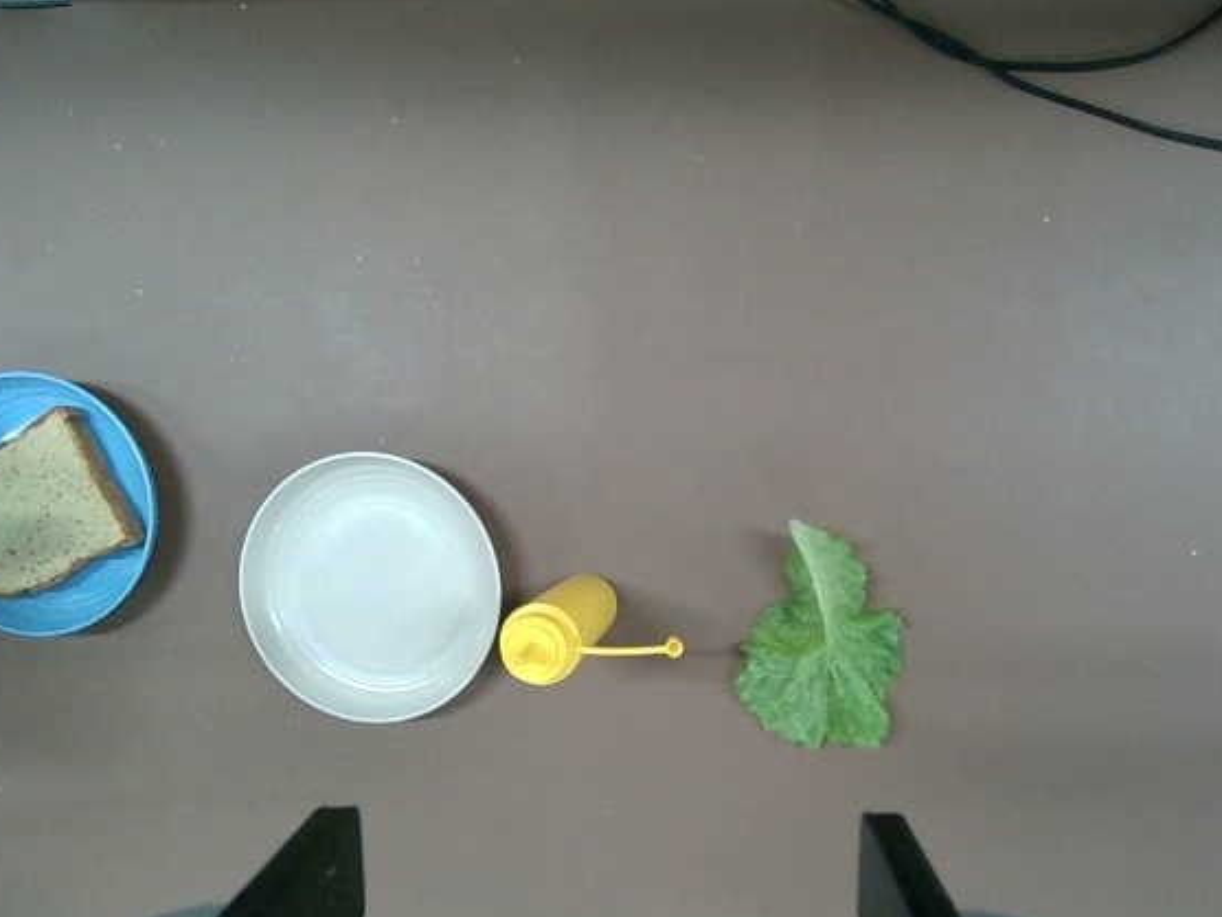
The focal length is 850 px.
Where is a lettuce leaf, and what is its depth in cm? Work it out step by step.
Position in the image: (823, 668)
Edges: (794, 743), (863, 565)
Span in pixels = sqrt((863 - 794)**2 + (743 - 565)**2) = 191 px
Physical span ~ 13.8 cm
Depth = focal length * physical span / span in pixels = 850 * 13.8 / 191 = 61.4 cm
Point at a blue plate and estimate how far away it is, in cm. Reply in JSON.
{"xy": [3, 400], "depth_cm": 63.7}
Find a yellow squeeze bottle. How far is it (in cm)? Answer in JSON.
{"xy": [545, 639], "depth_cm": 47.4}
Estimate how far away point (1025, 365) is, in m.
0.58
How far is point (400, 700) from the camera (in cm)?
62.6
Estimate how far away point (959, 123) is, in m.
0.57
